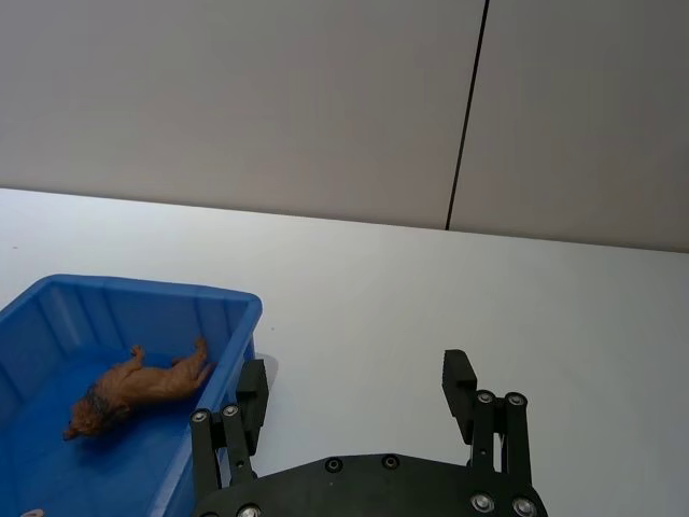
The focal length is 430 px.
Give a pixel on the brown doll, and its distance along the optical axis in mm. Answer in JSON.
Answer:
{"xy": [135, 388], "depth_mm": 295}

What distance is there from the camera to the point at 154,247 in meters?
0.49

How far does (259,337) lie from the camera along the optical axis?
0.38 metres

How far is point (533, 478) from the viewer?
28.0 cm

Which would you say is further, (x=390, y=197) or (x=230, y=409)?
(x=390, y=197)

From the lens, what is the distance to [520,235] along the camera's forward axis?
1.780 feet

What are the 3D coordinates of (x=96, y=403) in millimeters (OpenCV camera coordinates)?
(-164, 96, 280)

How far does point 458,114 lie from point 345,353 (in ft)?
0.96

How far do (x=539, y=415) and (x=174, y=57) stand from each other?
507mm

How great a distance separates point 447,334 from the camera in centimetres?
39.1

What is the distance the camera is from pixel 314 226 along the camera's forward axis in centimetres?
53.4

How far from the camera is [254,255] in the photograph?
1.582 ft

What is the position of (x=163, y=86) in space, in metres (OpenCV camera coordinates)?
(-0.210, -0.201, 0.491)

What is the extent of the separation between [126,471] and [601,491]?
1.012ft

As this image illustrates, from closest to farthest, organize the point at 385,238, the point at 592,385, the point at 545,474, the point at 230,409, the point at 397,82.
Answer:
the point at 230,409
the point at 545,474
the point at 592,385
the point at 397,82
the point at 385,238

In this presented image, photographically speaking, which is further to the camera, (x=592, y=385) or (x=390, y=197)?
(x=390, y=197)

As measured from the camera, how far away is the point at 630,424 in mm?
317

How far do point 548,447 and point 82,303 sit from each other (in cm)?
36.6

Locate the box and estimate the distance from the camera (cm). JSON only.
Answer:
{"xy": [130, 289], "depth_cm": 32.0}
